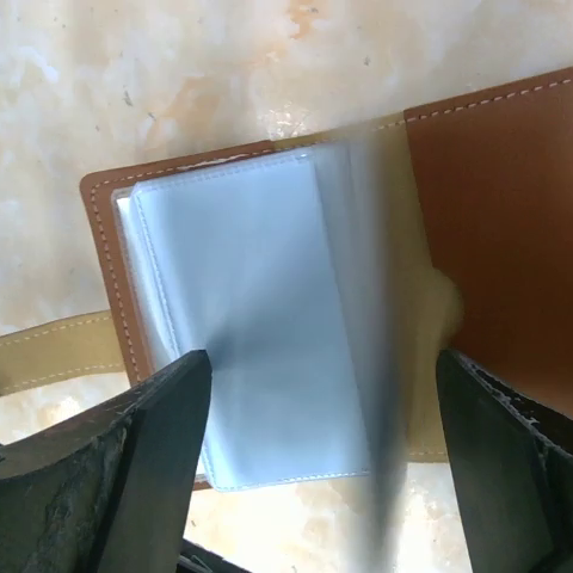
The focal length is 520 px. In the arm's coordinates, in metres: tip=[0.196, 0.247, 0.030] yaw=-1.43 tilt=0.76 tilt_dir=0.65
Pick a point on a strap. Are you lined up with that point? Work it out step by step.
Strap: pixel (65, 349)
Going straight down, the gripper lands at: (324, 361)
Offset right in the image ~ -0.077 m
Offset up in the image ~ -0.001 m
Image right, in the arm's axes = (cos(yaw), sin(yaw)) = (cos(-1.43), sin(-1.43)) = (0.140, -0.990)
Image up, in the arm's axes = (-sin(yaw), cos(yaw)) = (0.990, 0.140)
Move = offset right * image right + offset up * image up = -0.077 * (0.140, -0.990) + (-0.001) * (0.990, 0.140) = (-0.012, 0.076) m
New position = tip + move = (0.196, 0.247) + (-0.012, 0.076) = (0.184, 0.323) m
Distance to move = sqrt((-0.012)**2 + 0.076**2) = 0.077 m
Lined up (within 0.02 m)? 0.077 >= 0.02, so no
